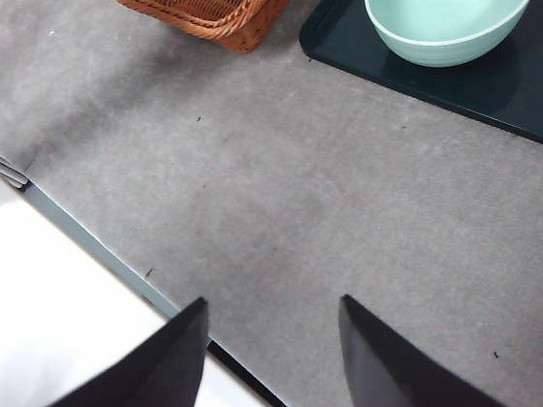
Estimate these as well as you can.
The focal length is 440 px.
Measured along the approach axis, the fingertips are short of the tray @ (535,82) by 23.3 cm.
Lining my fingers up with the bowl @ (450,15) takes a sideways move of 15.0 cm to the right.
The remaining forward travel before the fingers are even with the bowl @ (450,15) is 30.0 cm.
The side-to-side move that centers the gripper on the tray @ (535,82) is 19.6 cm to the right.
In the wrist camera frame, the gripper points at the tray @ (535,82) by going up.
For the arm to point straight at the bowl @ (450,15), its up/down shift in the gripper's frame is 8.8 cm up.
